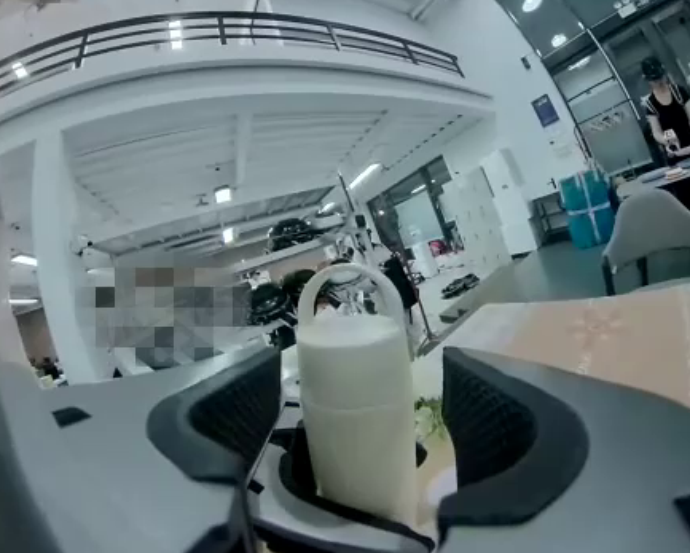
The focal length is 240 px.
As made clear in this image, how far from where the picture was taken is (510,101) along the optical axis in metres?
2.71

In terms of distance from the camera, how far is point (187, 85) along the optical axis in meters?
1.25

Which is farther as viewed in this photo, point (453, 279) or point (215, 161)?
point (453, 279)

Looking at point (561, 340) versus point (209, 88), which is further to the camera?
point (209, 88)

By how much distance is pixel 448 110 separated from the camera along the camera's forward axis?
2.72 meters

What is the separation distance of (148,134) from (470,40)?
5087 millimetres

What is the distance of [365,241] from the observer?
189.3cm

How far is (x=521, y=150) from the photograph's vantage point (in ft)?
9.61

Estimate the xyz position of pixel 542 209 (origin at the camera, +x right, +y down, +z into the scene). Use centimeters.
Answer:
(310.3, -93.3, 298.9)

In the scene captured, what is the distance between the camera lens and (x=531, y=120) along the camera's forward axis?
2.59m

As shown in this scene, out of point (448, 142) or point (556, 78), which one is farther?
point (448, 142)

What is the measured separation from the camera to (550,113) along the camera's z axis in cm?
231.0

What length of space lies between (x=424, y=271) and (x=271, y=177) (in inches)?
155.40

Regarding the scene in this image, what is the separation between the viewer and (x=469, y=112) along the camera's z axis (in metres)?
2.89

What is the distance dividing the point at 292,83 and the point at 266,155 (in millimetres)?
1443

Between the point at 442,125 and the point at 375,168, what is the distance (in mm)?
1671

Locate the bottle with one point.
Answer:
[357,440]

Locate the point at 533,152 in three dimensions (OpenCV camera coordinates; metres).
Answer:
(2.940, -1.820, 2.785)
